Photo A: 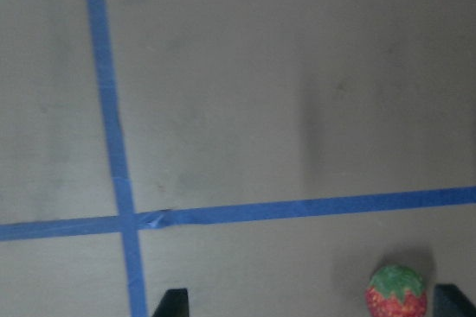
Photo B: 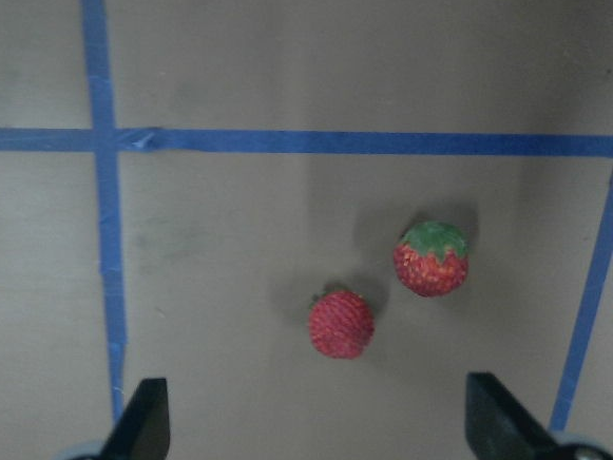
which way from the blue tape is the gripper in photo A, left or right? right
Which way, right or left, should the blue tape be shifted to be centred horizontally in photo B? left
